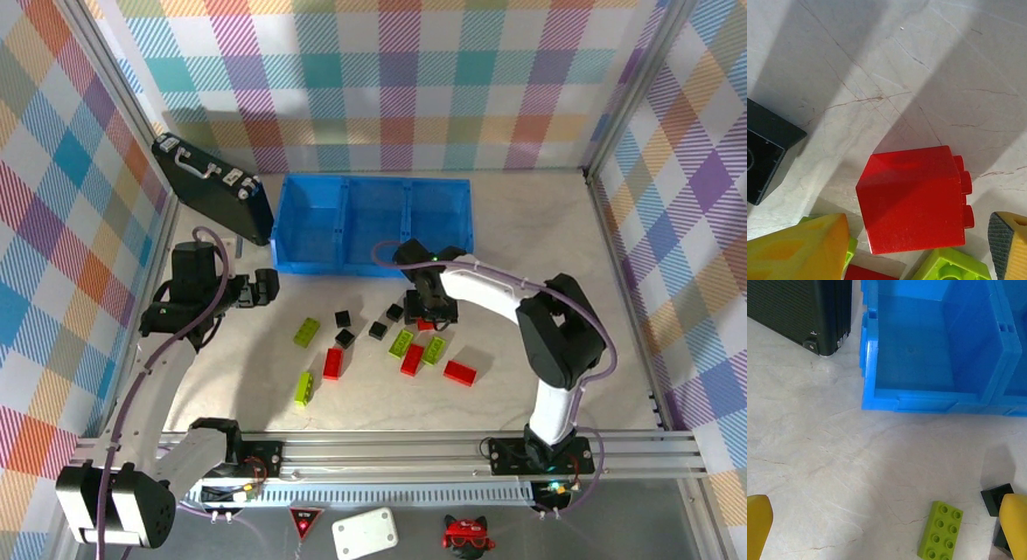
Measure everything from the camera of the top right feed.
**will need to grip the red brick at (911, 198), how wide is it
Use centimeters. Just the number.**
4.5

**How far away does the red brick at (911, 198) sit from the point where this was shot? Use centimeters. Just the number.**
8.5

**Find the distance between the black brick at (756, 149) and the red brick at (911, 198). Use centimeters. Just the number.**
6.3

